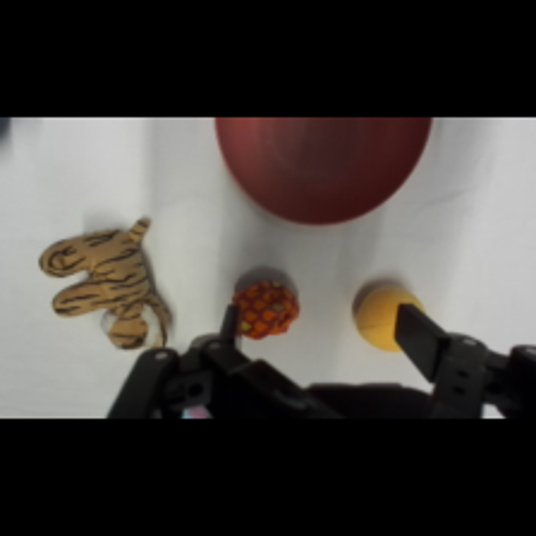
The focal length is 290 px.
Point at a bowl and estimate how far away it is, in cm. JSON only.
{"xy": [324, 168], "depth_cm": 29.7}
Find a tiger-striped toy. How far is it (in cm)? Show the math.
Position in the image: (106, 283)
Endpoints: (92, 233), (118, 345)
Span in pixels = √((118 - 92)² + (345 - 233)²) = 115 px
Actual span ≈ 11.3 cm
Distance = focal length · actual span / span in pixels = 290 · 11.3 / 115 = 28.5 cm
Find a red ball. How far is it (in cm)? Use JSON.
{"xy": [264, 305], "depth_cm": 28.9}
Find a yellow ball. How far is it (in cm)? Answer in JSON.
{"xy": [381, 314], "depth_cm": 29.1}
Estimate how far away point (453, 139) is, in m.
0.293
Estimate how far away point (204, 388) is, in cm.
10.4
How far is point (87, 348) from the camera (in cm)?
35.3
